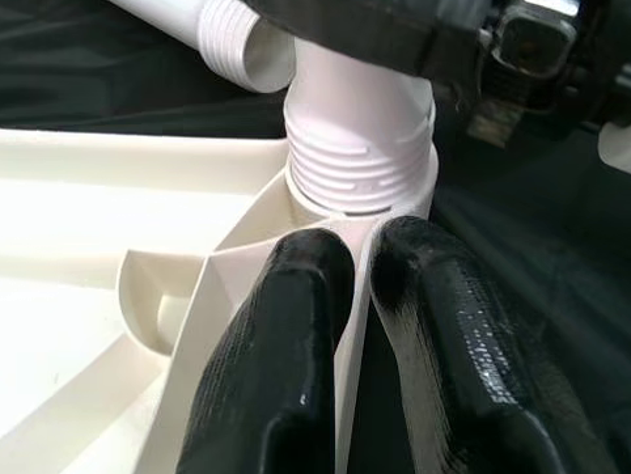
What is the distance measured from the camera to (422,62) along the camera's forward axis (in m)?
0.10

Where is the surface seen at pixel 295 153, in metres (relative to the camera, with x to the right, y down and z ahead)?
(-0.007, -0.029, 0.183)

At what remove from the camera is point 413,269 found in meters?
0.08

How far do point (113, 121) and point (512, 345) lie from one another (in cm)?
30.3

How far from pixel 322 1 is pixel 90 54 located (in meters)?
0.32

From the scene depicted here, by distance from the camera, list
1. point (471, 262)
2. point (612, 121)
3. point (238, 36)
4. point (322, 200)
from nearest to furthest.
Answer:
point (471, 262)
point (612, 121)
point (322, 200)
point (238, 36)

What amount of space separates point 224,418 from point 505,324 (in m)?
0.03

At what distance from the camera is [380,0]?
97mm

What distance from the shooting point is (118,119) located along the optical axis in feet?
1.03

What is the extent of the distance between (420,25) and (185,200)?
0.16 meters

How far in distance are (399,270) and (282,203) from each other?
120 millimetres

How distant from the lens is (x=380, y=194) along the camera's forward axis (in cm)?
17.6

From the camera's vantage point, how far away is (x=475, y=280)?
7.0 cm

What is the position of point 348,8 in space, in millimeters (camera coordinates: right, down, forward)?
(6, -44, 100)

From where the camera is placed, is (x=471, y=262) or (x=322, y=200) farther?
(x=322, y=200)

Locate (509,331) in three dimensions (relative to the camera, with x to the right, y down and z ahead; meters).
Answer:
(0.023, 0.011, 0.063)

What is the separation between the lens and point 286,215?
0.20m

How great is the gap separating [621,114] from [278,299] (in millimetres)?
81

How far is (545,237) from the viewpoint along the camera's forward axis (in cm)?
23.2

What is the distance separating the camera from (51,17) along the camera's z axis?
41.1 centimetres

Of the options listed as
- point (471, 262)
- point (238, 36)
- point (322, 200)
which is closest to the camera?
point (471, 262)

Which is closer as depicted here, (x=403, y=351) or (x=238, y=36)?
(x=403, y=351)
